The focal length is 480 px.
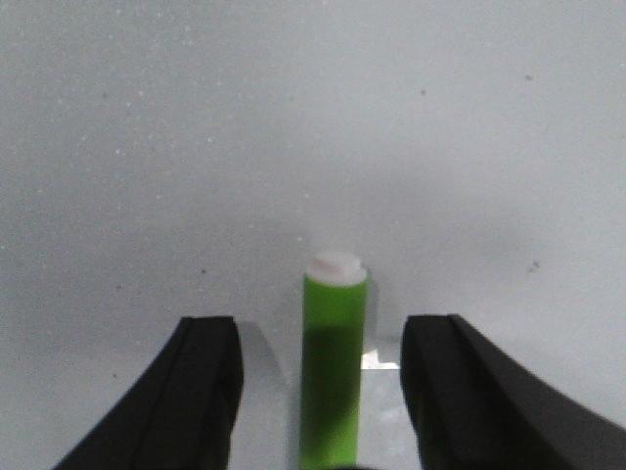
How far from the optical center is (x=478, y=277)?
12.8 cm

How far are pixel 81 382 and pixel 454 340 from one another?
0.095m

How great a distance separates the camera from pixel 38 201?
11.8 cm

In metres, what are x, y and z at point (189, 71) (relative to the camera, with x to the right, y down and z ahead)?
(-0.029, -0.036, 0.115)

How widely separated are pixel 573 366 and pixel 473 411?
0.069 metres

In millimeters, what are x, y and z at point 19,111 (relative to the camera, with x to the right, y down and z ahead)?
(-68, -26, 114)

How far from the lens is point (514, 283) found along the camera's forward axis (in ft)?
0.424

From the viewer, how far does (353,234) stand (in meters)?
0.124

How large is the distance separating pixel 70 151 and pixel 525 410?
0.110 meters

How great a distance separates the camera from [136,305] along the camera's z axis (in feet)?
0.407

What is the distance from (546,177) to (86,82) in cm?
11.6

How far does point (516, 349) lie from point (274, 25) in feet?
0.345

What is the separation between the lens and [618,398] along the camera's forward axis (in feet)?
0.449

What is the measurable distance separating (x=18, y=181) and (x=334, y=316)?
3.25 inches

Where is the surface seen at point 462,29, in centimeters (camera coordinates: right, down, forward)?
(3.7, -4.7, 11.7)

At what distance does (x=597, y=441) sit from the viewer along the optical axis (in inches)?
2.67

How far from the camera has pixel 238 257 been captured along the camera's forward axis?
123mm

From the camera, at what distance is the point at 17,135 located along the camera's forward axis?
0.115m
